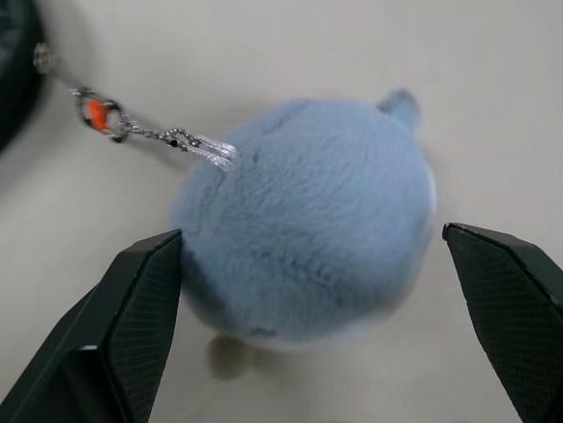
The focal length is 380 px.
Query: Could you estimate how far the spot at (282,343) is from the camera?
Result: 8.8 centimeters
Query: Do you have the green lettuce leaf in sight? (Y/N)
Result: N
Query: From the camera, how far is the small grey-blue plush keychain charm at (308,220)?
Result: 8.4 centimeters
